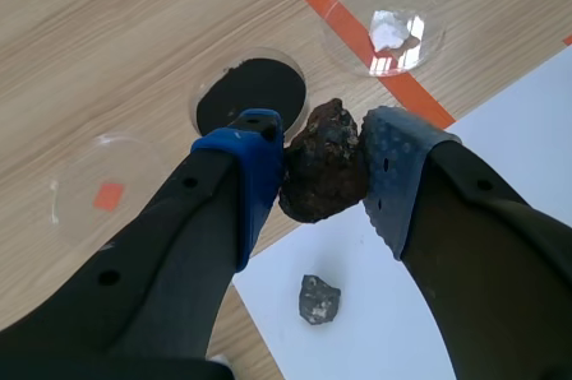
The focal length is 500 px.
Question: Width of the rough brown mineral please. [cm] A rough figure will do. Just the number.
Answer: 2

Question: What's the end-to-end length of the rough brown mineral (cm)? A rough figure will do. Just the number.
Answer: 3

